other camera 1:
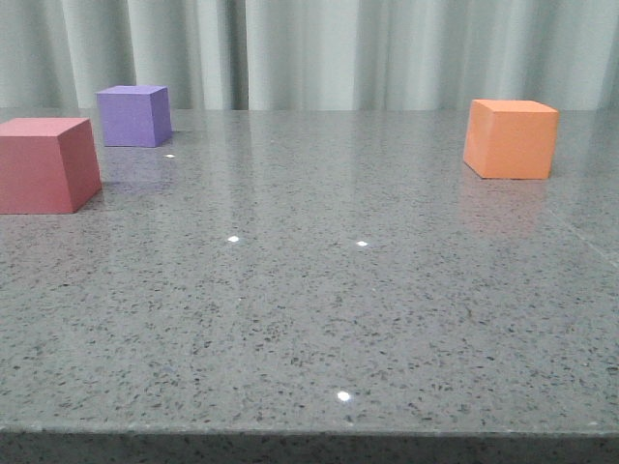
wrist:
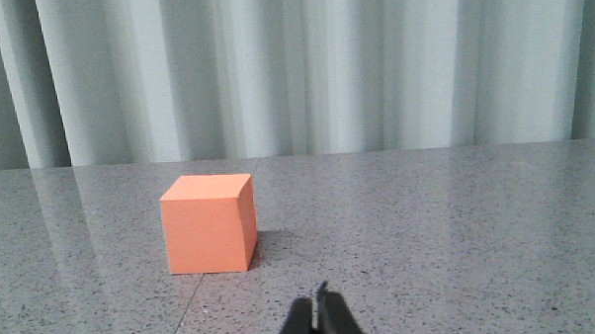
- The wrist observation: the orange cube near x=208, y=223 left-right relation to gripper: left
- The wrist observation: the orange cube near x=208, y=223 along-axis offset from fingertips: 9 inches
